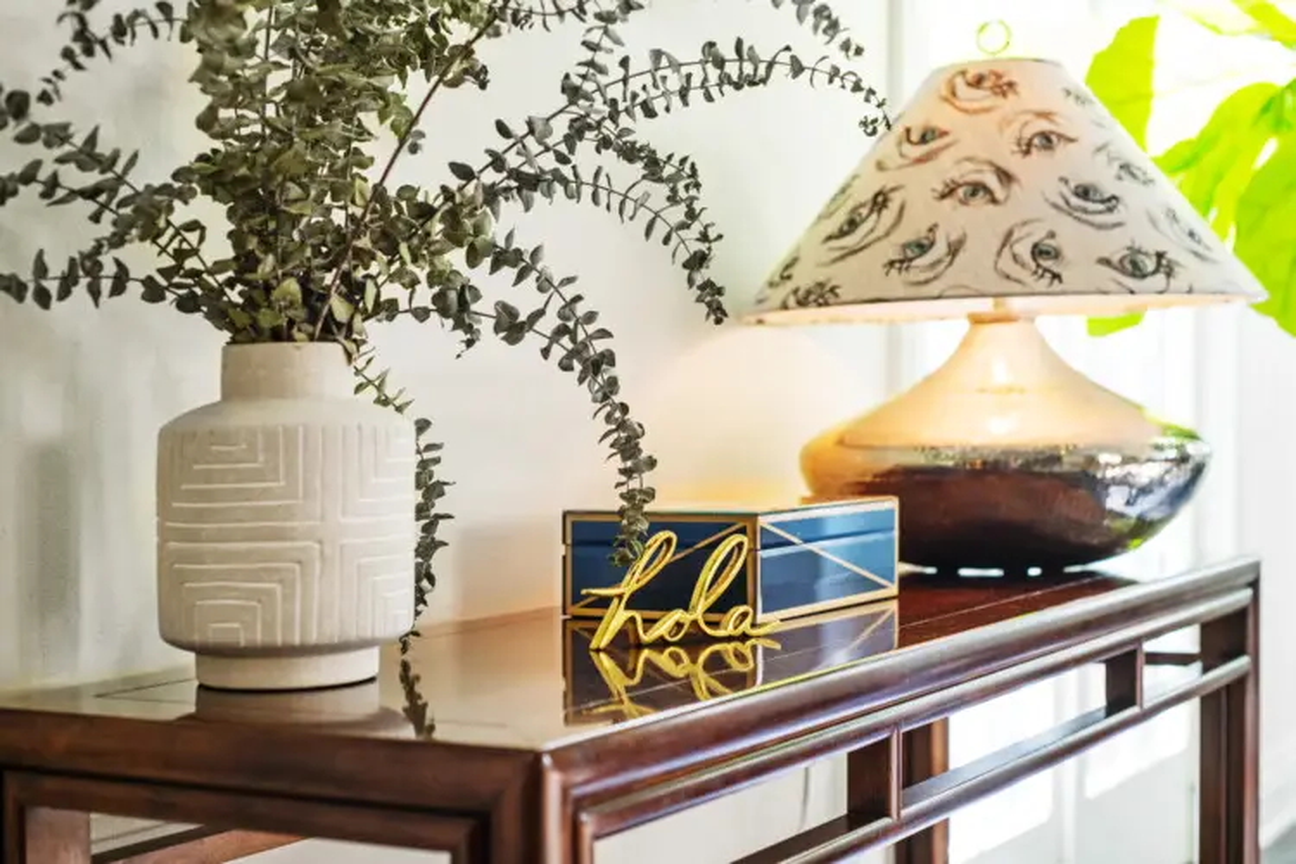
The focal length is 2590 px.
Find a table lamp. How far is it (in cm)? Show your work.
Location: (1004, 263)
Opposite edges: (991, 63), (1018, 567)
Span in the image = sqrt((1018 - 991)^2 + (567 - 63)^2) = 505 px
Physical span: about 54.5 cm
Depth = focal length * physical span / span in the image = 2590 * 54.5 / 505 = 279.5 cm
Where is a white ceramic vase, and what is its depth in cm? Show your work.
Location: (285, 524)
Opposite edges: (279, 686), (292, 344)
Span in the image = sqrt((292 - 279)^2 + (686 - 344)^2) = 342 px
Physical span: about 25.8 cm
Depth = focal length * physical span / span in the image = 2590 * 25.8 / 342 = 195.4 cm
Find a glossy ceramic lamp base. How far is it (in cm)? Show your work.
Location: (1013, 458)
Opposite edges: (806, 448), (1203, 469)
Span in the image = sqrt((1203 - 806)^2 + (469 - 448)^2) = 398 px
Physical span: about 43.5 cm
Depth = focal length * physical span / span in the image = 2590 * 43.5 / 398 = 283.1 cm
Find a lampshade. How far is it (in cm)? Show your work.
Location: (1001, 215)
Opposite edges: (811, 225), (1188, 204)
Span in the image = sqrt((1188 - 811)^2 + (225 - 204)^2) = 378 px
Physical span: about 39.7 cm
Depth = focal length * physical span / span in the image = 2590 * 39.7 / 378 = 272.0 cm
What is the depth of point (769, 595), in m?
2.317
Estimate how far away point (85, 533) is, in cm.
211.7
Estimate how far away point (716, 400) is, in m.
2.948
